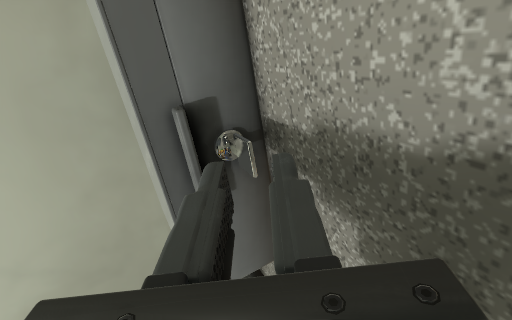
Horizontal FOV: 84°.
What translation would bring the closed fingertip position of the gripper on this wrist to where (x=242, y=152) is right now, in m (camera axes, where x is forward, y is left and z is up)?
(0.023, 0.006, 0.016)

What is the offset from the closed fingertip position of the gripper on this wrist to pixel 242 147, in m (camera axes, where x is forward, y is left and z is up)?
(0.020, 0.006, 0.018)

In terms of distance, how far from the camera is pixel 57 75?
0.348 m

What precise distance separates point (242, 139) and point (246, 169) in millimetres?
21

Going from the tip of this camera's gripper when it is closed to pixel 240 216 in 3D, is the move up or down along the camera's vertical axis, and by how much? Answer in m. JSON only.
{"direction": "down", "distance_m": 0.033}

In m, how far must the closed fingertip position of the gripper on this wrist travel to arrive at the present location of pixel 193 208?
0.049

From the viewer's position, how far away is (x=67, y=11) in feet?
1.095

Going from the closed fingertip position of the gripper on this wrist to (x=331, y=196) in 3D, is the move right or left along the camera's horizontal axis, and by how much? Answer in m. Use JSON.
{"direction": "right", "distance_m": 0.045}

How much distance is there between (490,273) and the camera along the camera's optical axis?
0.094 metres

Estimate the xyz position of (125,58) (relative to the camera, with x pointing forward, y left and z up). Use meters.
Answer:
(0.154, 0.070, 0.055)

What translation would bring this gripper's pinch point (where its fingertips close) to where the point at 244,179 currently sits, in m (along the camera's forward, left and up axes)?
(0.061, 0.007, -0.004)

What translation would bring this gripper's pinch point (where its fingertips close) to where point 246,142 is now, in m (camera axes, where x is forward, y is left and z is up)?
(0.012, 0.003, 0.021)

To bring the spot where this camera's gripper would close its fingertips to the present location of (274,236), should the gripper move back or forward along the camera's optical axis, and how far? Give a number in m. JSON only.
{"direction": "back", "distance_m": 0.061}

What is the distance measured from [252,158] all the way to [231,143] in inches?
1.11

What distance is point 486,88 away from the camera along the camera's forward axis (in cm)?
7.8

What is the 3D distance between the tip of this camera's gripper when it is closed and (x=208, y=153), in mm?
53

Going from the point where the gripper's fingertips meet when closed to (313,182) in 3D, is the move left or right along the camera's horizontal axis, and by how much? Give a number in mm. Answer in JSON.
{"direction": "right", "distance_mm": 37}

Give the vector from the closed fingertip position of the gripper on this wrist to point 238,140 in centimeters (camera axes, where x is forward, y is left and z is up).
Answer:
(2.3, 0.9, 2.3)

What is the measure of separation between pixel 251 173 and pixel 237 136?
0.024 m

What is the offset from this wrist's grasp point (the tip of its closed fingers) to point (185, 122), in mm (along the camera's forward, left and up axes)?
(14, 39, 33)
